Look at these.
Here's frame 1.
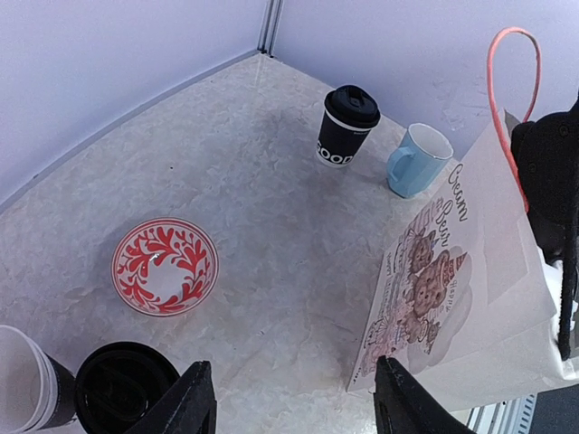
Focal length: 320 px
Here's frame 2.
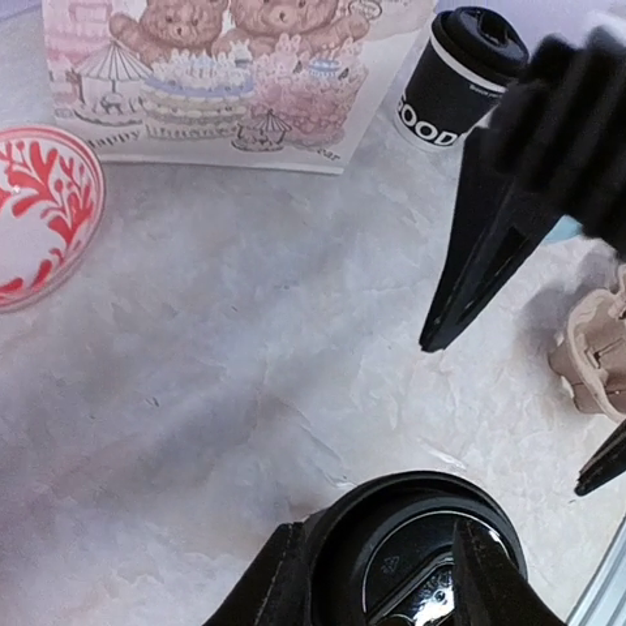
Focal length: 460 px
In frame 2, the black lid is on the right.
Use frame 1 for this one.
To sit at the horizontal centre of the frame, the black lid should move right.
